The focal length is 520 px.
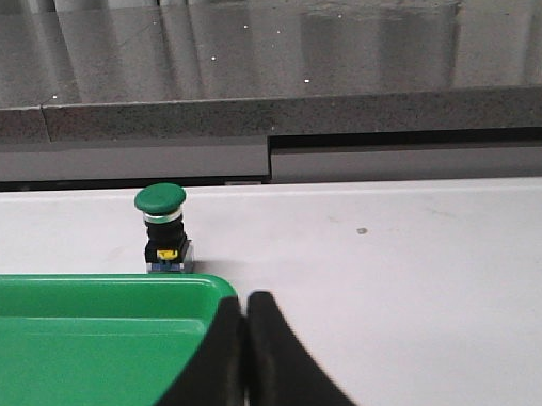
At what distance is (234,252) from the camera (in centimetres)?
45.2

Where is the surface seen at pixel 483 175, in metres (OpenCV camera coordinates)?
(0.215, -0.028, 0.549)

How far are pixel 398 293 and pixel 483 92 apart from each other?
21.5 centimetres

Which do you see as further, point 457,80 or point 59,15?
point 59,15

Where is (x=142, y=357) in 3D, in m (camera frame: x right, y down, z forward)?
(-0.086, 0.103, 0.349)

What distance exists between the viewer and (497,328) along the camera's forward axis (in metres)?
0.363

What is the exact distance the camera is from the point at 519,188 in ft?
1.721

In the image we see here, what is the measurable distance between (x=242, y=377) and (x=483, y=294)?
0.349 m

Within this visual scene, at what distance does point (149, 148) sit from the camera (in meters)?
0.549

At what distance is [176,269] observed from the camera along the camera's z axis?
1.304ft

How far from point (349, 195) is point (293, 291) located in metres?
0.158

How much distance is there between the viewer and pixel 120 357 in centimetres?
34.9

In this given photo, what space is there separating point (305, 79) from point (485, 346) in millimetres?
312

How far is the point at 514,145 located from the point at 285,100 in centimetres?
23.1

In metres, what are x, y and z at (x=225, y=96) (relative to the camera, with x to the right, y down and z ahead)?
(-0.045, -0.105, 0.512)

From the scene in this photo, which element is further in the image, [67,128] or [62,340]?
[67,128]

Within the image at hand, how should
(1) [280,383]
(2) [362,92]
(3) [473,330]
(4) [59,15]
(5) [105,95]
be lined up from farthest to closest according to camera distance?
(4) [59,15] → (5) [105,95] → (2) [362,92] → (3) [473,330] → (1) [280,383]

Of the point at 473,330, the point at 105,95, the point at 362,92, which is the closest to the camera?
the point at 473,330

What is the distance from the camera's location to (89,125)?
519 millimetres

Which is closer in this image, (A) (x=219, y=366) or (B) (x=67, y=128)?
(A) (x=219, y=366)

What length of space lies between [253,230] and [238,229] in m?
0.014

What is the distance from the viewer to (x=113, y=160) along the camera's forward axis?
1.823 ft

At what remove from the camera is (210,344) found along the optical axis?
90mm
